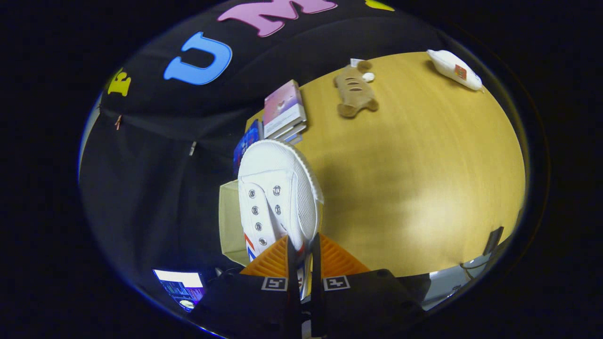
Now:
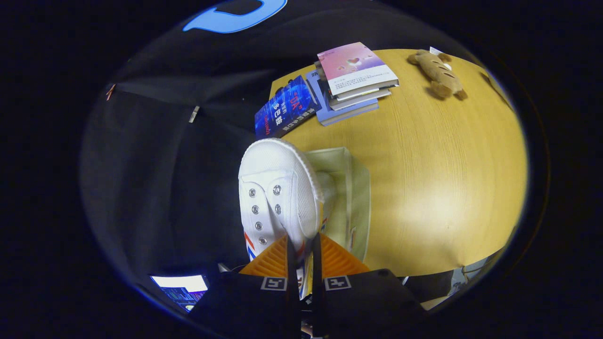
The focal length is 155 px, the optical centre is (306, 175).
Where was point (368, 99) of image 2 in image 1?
[292, 135]
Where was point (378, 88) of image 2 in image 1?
[293, 126]
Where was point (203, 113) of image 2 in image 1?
[200, 147]
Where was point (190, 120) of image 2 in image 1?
[190, 154]
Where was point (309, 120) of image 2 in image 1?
hidden
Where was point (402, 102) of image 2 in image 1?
[318, 130]
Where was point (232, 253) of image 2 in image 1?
[227, 260]
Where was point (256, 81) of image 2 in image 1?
[235, 119]
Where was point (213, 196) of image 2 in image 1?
[211, 213]
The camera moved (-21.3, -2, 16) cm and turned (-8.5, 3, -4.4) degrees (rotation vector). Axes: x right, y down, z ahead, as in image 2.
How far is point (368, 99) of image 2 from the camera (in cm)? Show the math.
Same point in image 1: (292, 135)
Lens distortion: too large to triangulate
Depth by eye ≈ 31.4 cm
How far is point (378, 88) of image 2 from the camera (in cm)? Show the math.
Same point in image 1: (293, 126)
Lens distortion: too large to triangulate
Depth by eye ≈ 27.0 cm
